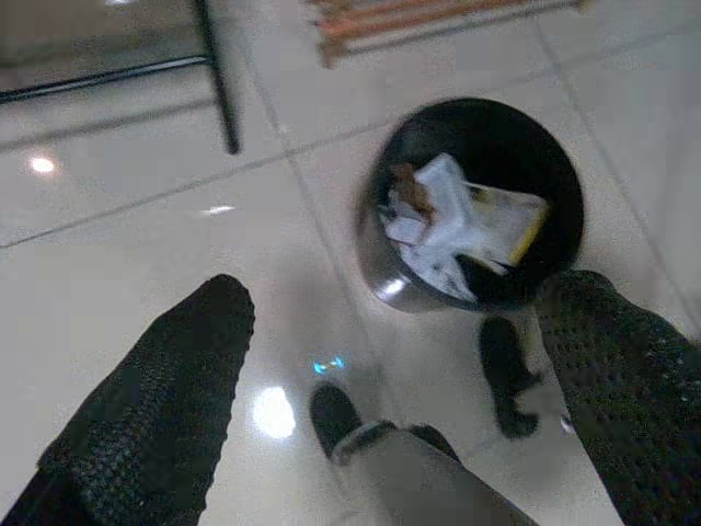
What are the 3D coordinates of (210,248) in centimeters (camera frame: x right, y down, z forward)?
(-21.8, -2.2, 68.2)

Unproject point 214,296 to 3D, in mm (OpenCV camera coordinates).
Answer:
(-28, 7, 88)

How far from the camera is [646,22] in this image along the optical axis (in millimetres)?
891

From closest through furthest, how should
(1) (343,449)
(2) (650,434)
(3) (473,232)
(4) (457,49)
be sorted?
(2) (650,434) < (1) (343,449) < (3) (473,232) < (4) (457,49)

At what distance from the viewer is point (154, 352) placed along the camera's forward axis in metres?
0.07

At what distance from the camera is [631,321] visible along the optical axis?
0.248 ft

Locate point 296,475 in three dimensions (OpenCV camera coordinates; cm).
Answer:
(-8.1, 30.6, 63.8)

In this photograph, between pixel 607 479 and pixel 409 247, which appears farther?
pixel 409 247

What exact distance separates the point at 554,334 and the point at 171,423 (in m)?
0.08

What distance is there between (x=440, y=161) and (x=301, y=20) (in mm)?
386

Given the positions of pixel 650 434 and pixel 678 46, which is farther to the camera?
pixel 678 46

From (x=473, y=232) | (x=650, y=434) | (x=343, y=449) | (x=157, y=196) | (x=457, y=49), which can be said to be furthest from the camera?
(x=457, y=49)

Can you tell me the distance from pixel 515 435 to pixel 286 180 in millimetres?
529

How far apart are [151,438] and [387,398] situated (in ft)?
2.11

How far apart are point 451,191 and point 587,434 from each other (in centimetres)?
53.2

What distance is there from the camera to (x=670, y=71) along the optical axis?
879 mm

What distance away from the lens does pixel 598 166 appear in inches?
32.37

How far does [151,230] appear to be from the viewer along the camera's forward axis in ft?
2.22

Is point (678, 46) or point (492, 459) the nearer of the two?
point (492, 459)

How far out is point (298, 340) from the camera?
0.67 m

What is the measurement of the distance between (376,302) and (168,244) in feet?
1.08

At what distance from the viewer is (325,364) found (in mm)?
671

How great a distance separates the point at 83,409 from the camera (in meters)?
0.06
